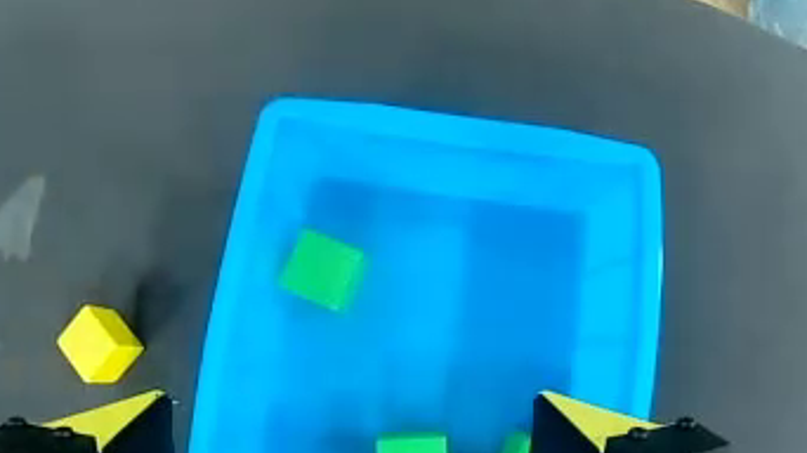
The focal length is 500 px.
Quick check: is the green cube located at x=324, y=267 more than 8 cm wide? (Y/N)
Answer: N.
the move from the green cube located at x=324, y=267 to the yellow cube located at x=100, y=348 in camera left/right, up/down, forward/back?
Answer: 11.8 cm to the left, then 4.4 cm down, then 0.3 cm forward.
